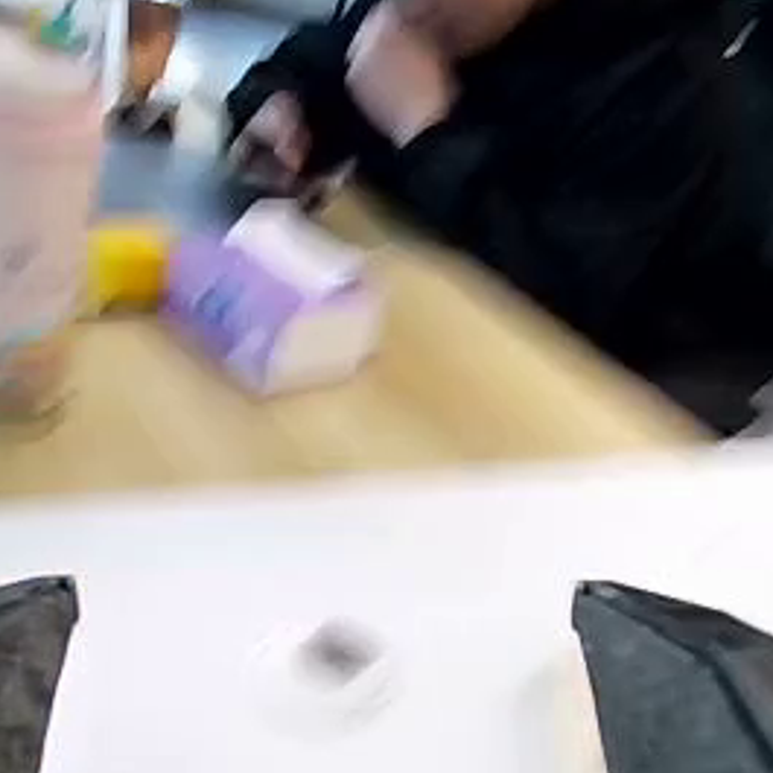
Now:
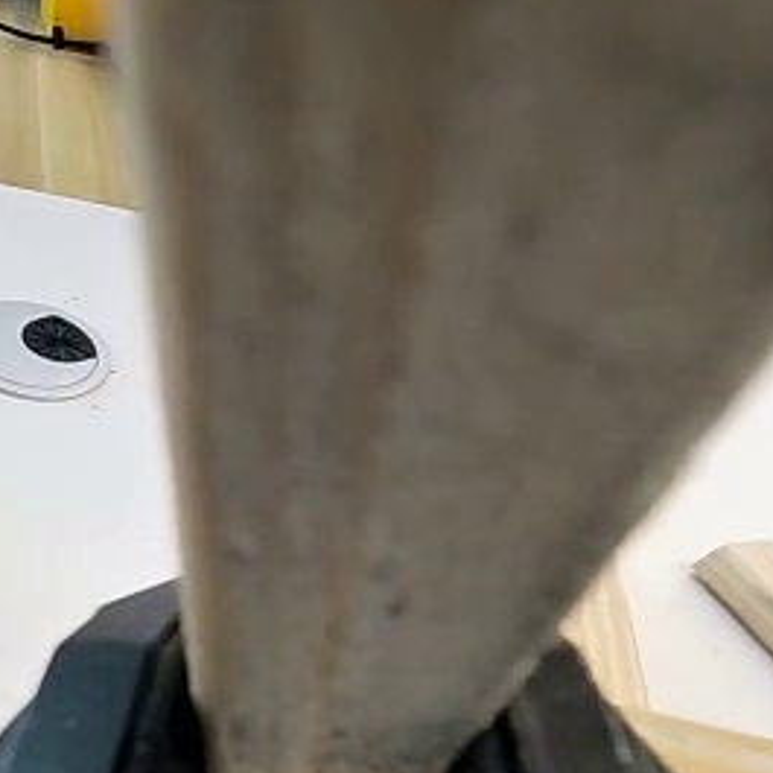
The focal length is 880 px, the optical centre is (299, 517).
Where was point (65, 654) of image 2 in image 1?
on the gripper
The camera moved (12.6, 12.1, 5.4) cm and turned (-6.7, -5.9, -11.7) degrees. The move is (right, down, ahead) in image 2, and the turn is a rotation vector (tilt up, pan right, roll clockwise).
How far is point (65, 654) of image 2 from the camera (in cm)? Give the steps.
In image 1: it moves with the camera, so can't triangulate
Estimated depth ≈ 7.2 cm
